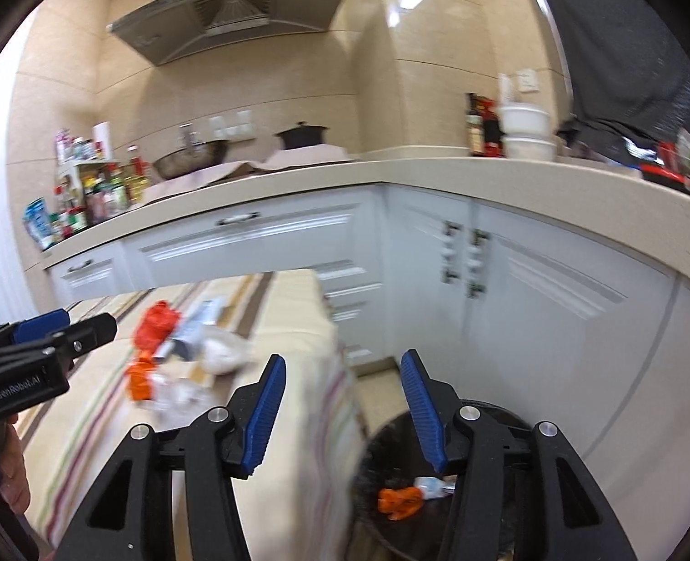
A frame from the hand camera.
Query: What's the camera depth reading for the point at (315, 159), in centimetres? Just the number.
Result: 80.2
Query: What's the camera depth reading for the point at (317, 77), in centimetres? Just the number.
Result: 105.2
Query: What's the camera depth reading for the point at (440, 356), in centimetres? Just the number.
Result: 62.6
